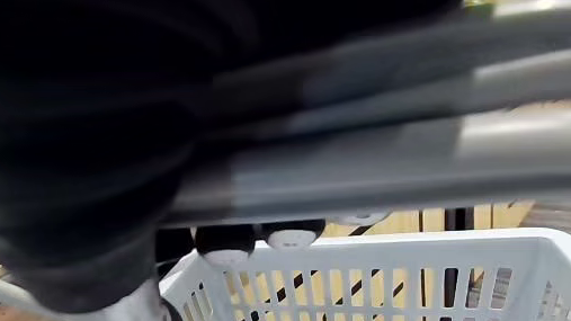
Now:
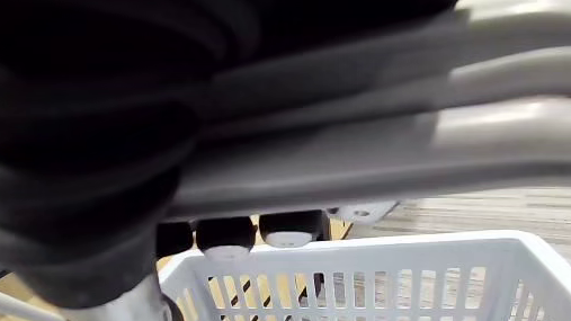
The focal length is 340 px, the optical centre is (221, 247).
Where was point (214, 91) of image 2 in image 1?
on the gripper
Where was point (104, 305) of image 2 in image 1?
on the gripper
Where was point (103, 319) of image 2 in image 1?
on the gripper
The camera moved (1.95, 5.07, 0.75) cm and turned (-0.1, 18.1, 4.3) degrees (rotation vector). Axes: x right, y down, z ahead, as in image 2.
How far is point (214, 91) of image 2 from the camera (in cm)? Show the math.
Match in image 1: it moves with the camera, so can't triangulate
Depth by eye ≈ 6.3 cm
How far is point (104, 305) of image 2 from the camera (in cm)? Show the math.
Match in image 1: it moves with the camera, so can't triangulate
Depth by eye ≈ 7.4 cm
